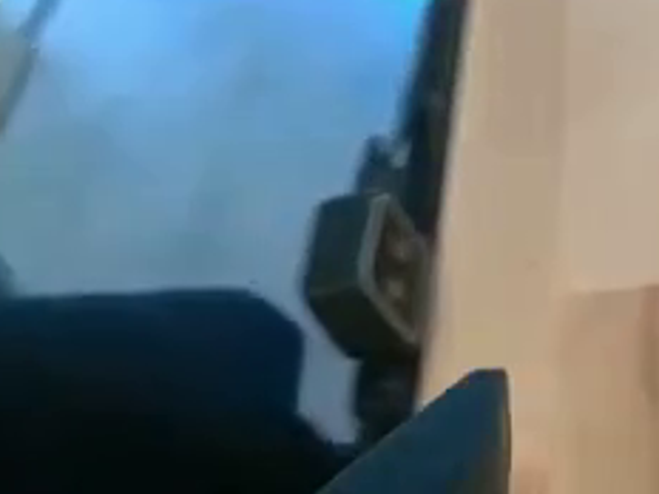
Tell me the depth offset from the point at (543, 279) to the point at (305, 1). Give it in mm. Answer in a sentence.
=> That's about 198 millimeters.
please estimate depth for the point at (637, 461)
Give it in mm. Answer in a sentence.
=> That's 286 millimeters.
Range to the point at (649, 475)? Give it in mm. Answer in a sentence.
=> It's 282 millimeters away.
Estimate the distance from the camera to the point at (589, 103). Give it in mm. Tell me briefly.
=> 397 millimeters or so.
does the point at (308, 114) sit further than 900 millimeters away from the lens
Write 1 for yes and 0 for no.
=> 0
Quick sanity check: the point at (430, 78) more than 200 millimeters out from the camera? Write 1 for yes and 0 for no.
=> 1
